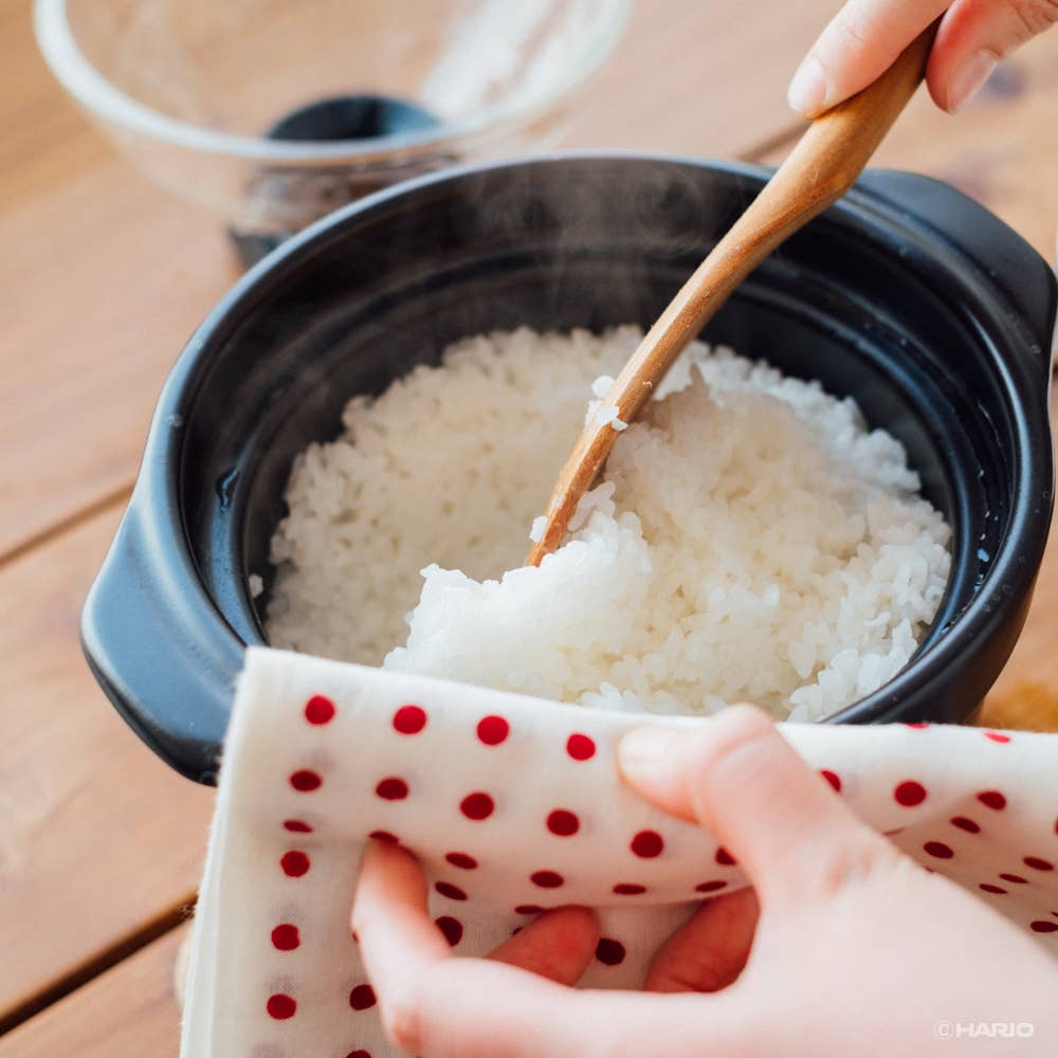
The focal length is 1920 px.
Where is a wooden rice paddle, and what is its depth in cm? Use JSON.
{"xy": [737, 257], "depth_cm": 41.6}
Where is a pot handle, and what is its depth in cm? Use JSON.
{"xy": [161, 650], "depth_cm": 36.1}
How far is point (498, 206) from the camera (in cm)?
45.9
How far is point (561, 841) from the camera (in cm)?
34.4
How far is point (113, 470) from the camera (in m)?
0.538
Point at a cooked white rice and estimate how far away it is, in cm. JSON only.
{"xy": [643, 555], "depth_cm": 42.0}
